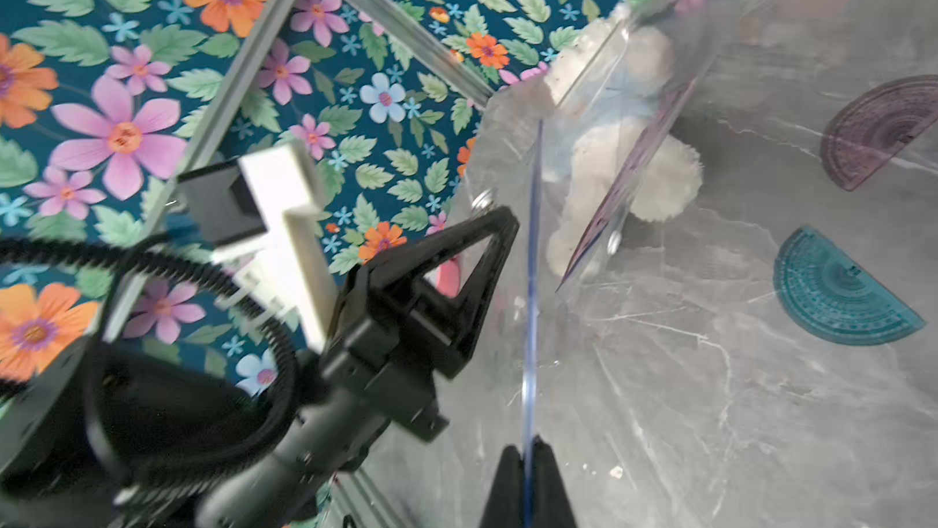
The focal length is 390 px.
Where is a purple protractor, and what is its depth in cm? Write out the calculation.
Position in the image: (888, 129)
Endpoints: (868, 91), (910, 141)
Span in the image = sqrt((910 - 868)**2 + (141 - 91)**2) = 65 px
Physical span ~ 5.3 cm
Depth = focal length * physical span / span in the image = 390 * 5.3 / 65 = 31.8 cm
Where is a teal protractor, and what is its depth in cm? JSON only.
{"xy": [839, 296], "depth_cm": 29.0}
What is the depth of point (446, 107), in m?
0.853
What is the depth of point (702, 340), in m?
0.349
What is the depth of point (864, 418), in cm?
25.7
